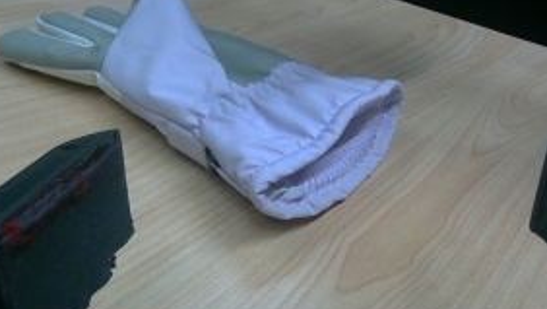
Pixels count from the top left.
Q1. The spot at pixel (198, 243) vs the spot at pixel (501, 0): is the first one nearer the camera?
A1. yes

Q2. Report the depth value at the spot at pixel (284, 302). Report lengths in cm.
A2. 15.0 centimeters

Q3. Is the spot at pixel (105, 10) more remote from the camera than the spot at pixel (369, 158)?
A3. yes

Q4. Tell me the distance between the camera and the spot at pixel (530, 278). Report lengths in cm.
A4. 16.5 centimeters

